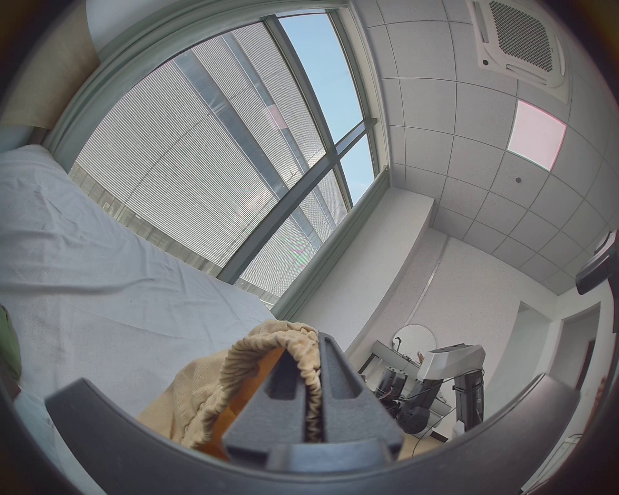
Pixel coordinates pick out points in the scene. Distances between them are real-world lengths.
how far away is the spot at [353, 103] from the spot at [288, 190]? ~1.45 m
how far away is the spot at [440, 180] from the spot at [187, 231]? ~2.95 m
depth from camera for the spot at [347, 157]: ~1.90 m
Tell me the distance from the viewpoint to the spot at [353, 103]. ~1.63 m
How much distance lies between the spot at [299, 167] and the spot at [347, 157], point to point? ~0.77 m
